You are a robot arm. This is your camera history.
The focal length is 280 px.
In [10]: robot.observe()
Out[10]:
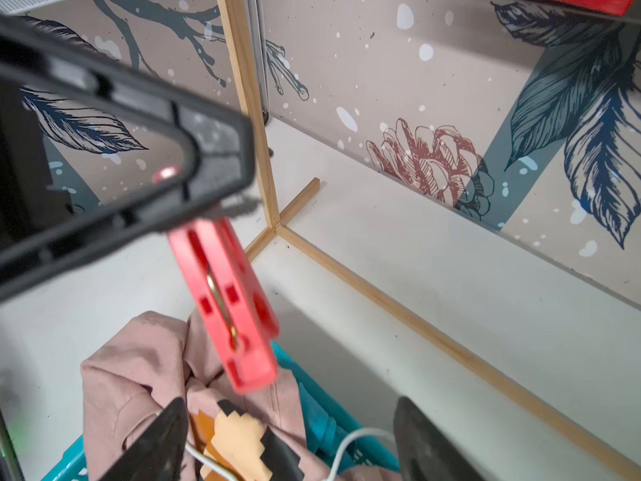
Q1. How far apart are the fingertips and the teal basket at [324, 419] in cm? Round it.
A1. 16 cm.

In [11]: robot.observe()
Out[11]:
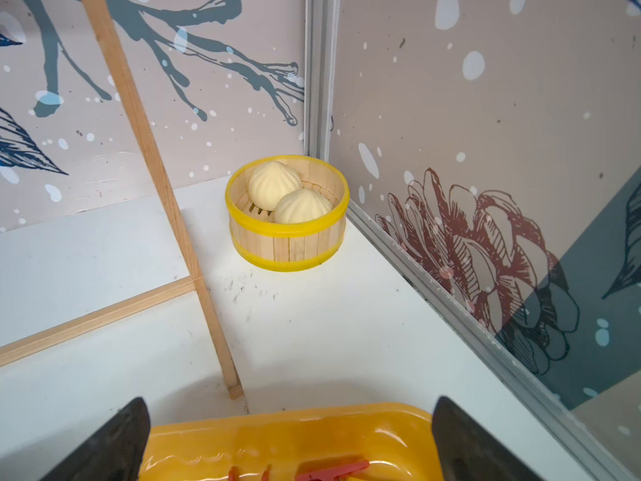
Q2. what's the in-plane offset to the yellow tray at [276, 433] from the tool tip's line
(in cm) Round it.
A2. 1 cm left, 10 cm down.

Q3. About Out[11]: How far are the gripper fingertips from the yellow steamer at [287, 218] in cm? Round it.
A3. 26 cm.

